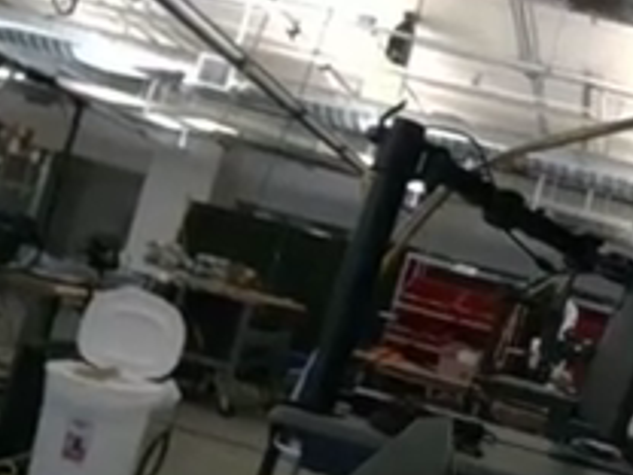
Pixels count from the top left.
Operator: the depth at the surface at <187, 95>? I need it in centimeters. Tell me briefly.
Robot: In camera coordinates, the surface at <187, 95> has a depth of 550.9 centimeters.
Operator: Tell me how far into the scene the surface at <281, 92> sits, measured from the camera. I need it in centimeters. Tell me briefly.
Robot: The surface at <281, 92> appears at a camera distance of 542.3 centimeters.
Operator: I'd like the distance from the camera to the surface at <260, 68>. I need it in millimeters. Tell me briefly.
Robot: The camera sees the surface at <260, 68> at a depth of 5346 millimeters.
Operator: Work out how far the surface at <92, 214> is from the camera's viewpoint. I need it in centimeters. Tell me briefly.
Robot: The estimated depth of the surface at <92, 214> from the camera is 557.5 centimeters.
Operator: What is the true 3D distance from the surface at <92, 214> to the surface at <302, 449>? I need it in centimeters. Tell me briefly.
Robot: Between the surface at <92, 214> and the surface at <302, 449>, the distance is 469.0 centimeters.
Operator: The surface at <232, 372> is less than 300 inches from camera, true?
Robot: Yes.
